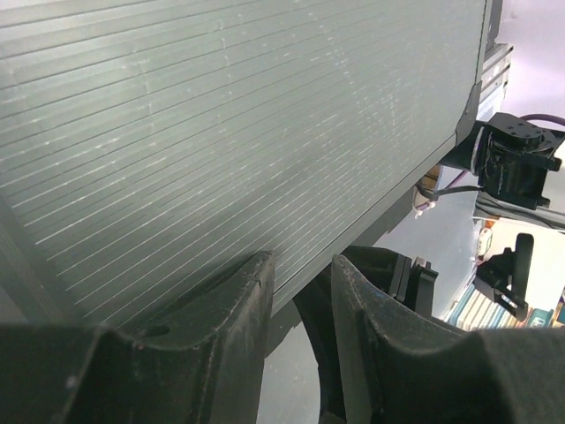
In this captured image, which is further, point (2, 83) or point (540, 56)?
point (540, 56)

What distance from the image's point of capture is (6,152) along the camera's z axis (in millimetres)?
87

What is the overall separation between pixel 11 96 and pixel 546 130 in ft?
1.555

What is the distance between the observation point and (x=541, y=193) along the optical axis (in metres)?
0.383

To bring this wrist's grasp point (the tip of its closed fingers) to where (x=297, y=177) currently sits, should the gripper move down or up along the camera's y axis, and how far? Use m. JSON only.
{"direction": "up", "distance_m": 0.033}

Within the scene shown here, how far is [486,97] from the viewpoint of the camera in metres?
0.590

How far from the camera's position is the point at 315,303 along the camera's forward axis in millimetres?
266

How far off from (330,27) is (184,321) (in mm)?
125

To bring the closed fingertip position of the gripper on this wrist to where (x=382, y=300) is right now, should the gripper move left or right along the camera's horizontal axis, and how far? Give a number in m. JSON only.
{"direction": "right", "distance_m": 0.019}

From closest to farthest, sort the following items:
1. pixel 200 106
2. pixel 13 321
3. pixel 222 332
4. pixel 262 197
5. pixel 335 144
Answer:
pixel 222 332 → pixel 13 321 → pixel 200 106 → pixel 262 197 → pixel 335 144

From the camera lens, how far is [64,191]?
0.320 ft

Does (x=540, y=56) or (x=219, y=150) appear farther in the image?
(x=540, y=56)

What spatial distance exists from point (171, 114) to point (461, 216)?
0.717m

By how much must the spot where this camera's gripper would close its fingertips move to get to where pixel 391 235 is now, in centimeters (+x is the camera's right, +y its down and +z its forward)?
(13.2, 1.0, 32.6)

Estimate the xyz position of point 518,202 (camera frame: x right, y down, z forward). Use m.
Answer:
(0.260, -0.010, 0.404)

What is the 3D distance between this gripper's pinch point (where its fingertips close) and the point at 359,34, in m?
0.100

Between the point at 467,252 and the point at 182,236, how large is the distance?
34.63 inches

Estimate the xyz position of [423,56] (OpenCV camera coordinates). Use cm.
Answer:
(7.7, -8.5, 20.5)

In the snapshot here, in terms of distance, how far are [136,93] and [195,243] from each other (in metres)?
0.050

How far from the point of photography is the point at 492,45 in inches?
23.15

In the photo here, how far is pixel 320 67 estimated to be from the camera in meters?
0.151

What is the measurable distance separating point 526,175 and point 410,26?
0.278m

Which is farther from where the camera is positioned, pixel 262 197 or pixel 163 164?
pixel 262 197

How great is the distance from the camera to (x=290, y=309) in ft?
1.146

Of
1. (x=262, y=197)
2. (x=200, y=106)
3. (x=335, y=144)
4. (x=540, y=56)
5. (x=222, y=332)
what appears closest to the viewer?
(x=222, y=332)

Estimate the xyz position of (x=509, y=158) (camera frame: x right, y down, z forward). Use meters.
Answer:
(0.241, -0.057, 0.390)

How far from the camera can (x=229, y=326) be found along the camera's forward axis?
0.079 m
